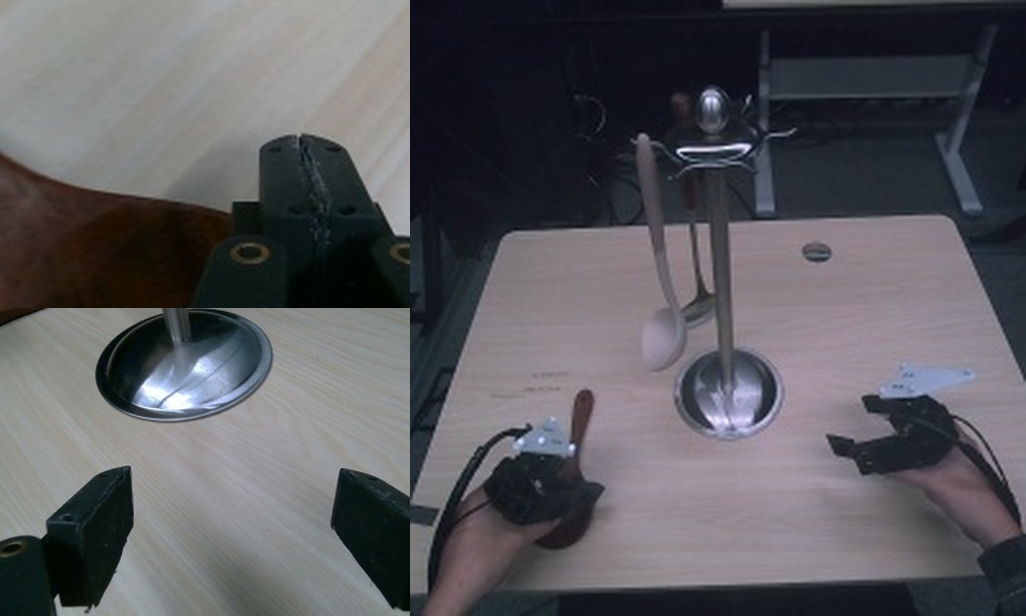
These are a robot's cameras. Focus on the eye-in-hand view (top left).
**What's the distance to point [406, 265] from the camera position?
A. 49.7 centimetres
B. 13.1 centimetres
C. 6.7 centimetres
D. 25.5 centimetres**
C

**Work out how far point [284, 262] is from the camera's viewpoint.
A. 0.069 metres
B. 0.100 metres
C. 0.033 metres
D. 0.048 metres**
A

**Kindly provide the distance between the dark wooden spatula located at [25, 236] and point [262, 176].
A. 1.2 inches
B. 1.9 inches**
B

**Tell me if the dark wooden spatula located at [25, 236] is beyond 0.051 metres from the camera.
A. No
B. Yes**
B

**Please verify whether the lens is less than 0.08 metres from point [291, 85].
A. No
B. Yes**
A

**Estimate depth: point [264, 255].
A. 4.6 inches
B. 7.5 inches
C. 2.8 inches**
C

